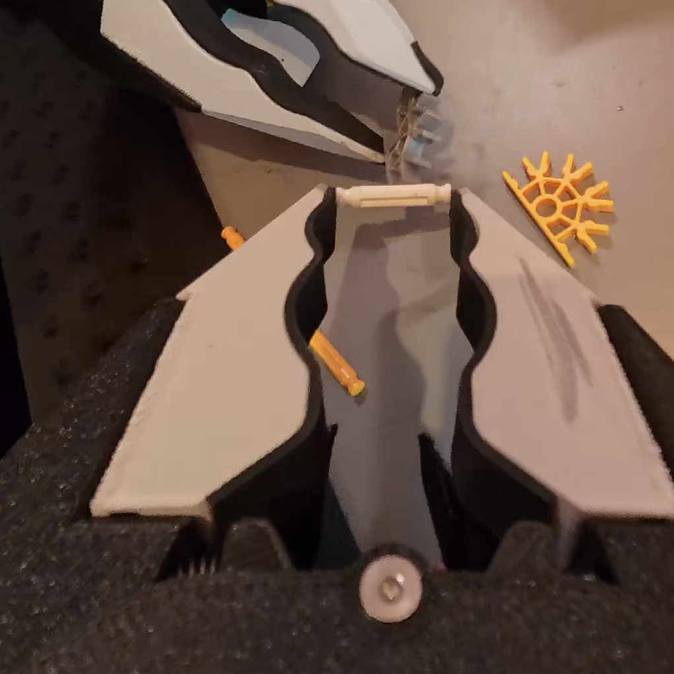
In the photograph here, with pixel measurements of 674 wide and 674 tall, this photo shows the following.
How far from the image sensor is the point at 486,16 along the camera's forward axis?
0.576ft

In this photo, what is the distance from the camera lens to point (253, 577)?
0.190 feet

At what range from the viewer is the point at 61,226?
236 millimetres

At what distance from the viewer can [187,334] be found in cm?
9.1

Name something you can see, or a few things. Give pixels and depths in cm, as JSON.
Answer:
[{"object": "grey connector", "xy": [413, 131], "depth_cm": 14.9}, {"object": "loose yellow connector", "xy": [560, 207], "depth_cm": 15.1}, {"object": "short white rod", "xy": [393, 196], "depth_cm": 14.4}]

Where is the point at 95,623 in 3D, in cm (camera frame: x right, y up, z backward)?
(-2.1, -2.5, -5.7)

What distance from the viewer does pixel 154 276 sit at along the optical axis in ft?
0.681

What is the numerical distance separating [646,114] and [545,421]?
128 millimetres

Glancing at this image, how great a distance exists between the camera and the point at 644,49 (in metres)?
0.148

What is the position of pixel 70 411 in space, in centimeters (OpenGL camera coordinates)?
(-3.6, -0.9, -8.1)

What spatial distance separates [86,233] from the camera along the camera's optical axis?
0.227 m

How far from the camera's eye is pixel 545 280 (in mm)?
95
